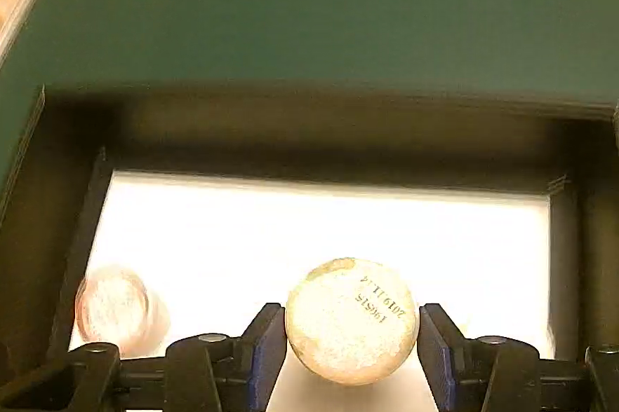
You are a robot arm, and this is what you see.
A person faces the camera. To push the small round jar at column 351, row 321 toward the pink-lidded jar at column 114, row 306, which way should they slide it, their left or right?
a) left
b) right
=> b
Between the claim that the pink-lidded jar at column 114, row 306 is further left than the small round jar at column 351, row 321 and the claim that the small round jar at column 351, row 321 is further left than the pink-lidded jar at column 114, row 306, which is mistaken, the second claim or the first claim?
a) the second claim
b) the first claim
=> a
